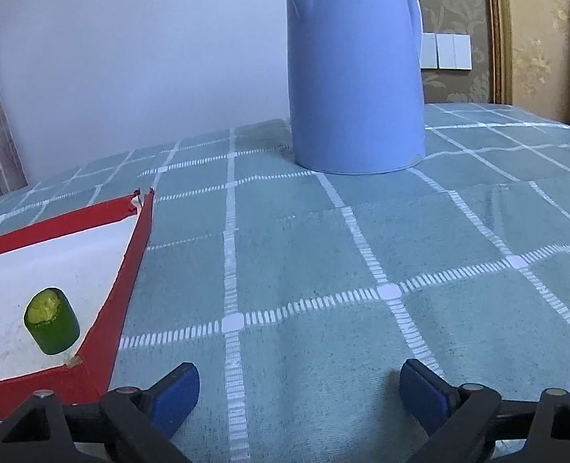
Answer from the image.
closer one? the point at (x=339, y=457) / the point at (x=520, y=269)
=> the point at (x=339, y=457)
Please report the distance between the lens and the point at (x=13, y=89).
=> ~1035 mm
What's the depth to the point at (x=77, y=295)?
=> ~242 mm
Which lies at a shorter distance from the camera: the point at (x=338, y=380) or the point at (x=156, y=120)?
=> the point at (x=338, y=380)
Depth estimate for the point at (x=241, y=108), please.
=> ~1027 mm
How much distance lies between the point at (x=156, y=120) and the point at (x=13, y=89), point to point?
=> ~610 mm
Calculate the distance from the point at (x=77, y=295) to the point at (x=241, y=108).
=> ~874 mm
